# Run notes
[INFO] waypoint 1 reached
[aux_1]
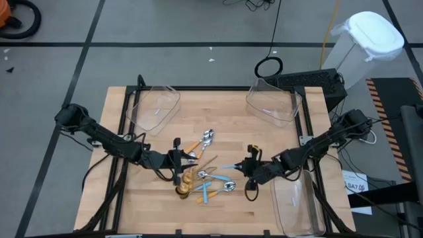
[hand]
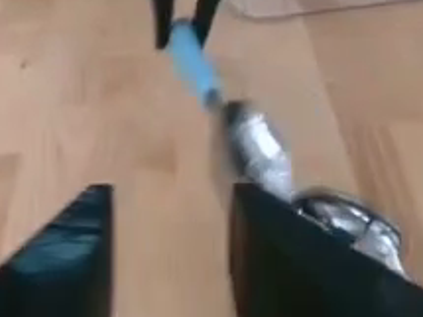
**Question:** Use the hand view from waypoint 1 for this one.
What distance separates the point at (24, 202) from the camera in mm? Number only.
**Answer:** 351

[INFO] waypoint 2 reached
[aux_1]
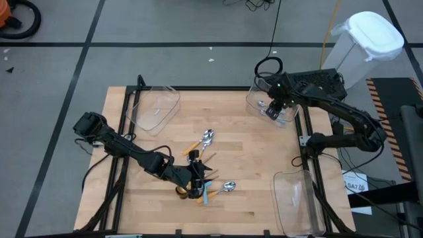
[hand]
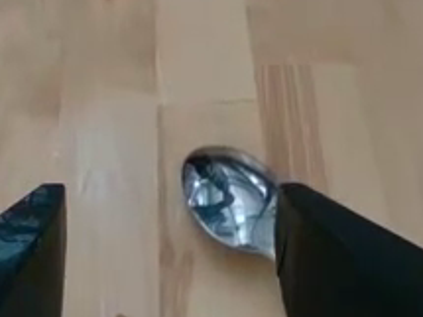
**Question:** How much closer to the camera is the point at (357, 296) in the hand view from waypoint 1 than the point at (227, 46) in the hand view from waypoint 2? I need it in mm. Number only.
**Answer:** 252

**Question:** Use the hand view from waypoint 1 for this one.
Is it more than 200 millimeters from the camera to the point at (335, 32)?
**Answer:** Yes

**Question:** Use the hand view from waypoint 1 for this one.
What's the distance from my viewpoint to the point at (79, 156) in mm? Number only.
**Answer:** 375

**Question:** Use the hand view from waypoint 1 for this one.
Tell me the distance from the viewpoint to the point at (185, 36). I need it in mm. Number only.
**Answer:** 262

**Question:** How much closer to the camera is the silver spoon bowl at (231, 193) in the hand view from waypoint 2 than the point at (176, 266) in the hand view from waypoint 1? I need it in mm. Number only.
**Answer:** 45

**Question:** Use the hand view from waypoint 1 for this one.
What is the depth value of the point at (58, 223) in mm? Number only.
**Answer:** 88

